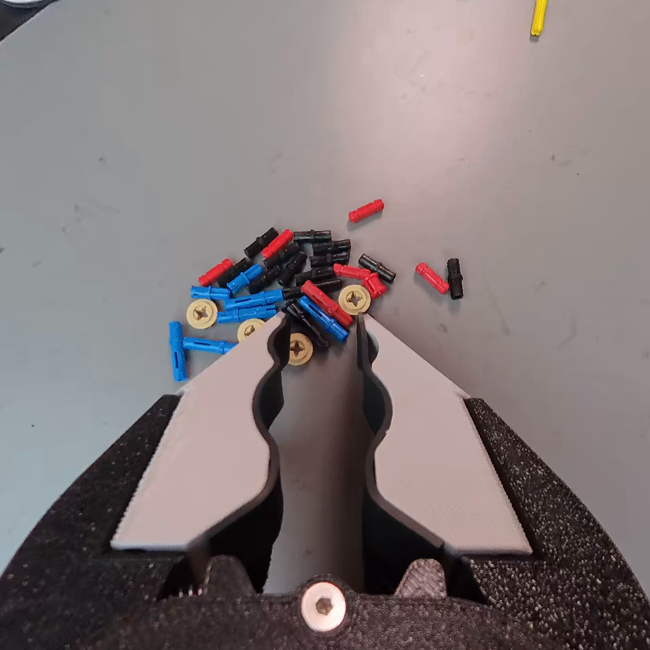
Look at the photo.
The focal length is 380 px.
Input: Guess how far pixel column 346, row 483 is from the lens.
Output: Roughly 13.7 cm from the viewpoint.
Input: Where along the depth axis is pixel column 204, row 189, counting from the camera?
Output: Depth: 18.0 cm.
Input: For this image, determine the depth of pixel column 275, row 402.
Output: Looks like 10.6 cm.
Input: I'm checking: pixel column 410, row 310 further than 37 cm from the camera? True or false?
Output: False.
